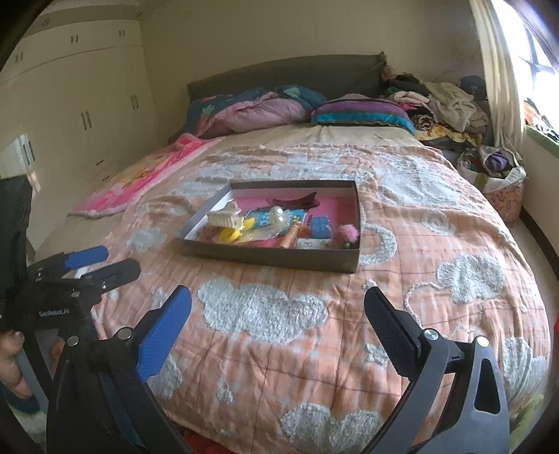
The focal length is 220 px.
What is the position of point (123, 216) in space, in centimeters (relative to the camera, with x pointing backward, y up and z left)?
(-56.5, 4.2, 50.1)

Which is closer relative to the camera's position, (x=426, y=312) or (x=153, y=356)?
(x=153, y=356)

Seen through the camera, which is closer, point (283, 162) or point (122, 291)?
point (122, 291)

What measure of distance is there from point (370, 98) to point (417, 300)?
133.6 cm

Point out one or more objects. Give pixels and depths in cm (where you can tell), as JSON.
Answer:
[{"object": "shallow grey box", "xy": [266, 256], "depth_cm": 30.2}, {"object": "pink pom-pom", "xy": [348, 233], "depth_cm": 28.0}, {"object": "dark red hair clip", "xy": [291, 202], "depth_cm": 44.2}, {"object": "blue block", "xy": [320, 226], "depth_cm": 33.2}, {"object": "striped spiral tie", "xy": [290, 235]}, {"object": "bag", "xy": [496, 170]}]

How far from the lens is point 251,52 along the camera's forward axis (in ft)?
5.788

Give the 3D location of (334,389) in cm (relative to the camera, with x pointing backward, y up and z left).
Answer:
(-16.7, -16.2, -5.7)

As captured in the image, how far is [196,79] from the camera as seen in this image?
2027 millimetres

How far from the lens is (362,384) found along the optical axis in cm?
16.1

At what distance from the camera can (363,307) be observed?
9.26 inches

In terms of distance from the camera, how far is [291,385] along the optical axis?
0.180 m

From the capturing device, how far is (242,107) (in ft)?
4.205

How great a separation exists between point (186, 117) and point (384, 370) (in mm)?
1794

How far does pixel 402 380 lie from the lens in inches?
5.95

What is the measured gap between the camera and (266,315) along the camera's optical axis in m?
0.257

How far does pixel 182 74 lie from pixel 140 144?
106.0 centimetres

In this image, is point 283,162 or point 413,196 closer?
point 413,196

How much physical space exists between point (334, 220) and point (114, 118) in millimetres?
2783
